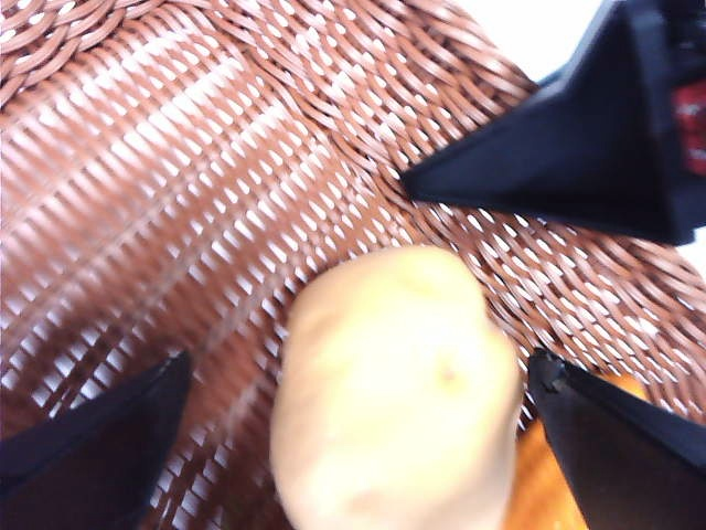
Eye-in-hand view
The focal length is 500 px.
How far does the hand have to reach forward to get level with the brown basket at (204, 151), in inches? Roughly 1.3 in.
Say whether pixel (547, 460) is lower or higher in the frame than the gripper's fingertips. Lower.
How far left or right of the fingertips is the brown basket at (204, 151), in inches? Left 1.8 in.
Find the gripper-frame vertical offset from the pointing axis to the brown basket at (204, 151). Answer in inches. Up 2.0 in.
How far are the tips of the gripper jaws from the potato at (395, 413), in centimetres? Roughly 3.9 cm.
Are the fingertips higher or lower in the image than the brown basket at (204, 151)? Lower.
